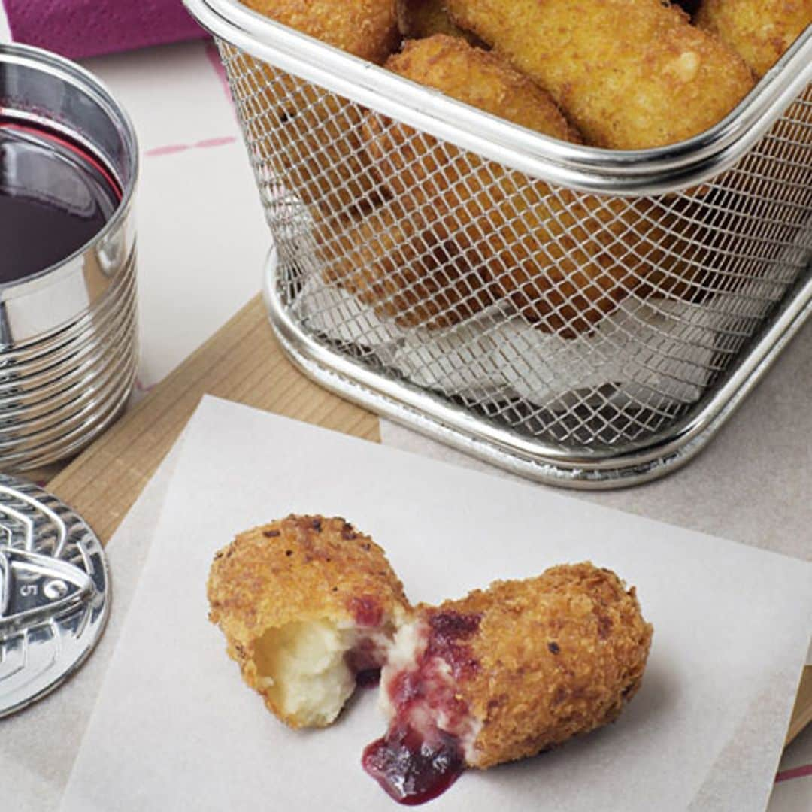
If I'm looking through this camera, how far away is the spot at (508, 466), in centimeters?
38.9 centimeters
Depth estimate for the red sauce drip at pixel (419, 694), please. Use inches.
13.3 inches
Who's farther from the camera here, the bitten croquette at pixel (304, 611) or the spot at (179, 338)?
The spot at (179, 338)
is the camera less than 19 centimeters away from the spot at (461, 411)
Nope
